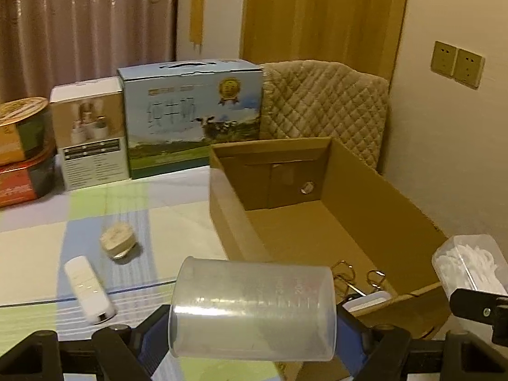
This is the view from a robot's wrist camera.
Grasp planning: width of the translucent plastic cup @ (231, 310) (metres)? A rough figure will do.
0.04 metres.
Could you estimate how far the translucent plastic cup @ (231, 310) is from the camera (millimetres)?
133 millimetres.
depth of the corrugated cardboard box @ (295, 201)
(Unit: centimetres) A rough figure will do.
60 centimetres.
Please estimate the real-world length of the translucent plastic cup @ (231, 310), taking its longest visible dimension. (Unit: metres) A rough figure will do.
0.07 metres.
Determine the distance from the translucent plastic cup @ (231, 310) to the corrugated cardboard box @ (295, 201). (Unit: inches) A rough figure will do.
19 inches.
